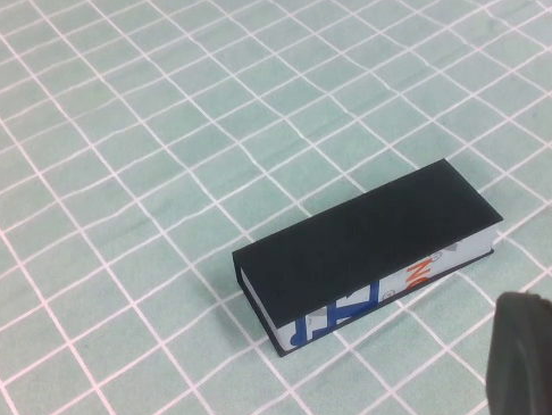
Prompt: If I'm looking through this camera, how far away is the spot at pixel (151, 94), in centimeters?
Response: About 59.1 cm.

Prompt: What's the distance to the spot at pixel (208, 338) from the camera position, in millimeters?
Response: Somewhere near 436 mm.

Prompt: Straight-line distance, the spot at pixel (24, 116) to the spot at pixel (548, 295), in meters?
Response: About 0.434 m apart.

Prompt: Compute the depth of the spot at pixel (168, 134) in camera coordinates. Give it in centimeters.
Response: The camera is 55.8 cm from the spot at pixel (168, 134).

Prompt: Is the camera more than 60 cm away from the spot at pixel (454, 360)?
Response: no

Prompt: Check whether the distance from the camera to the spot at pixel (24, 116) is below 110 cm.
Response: yes

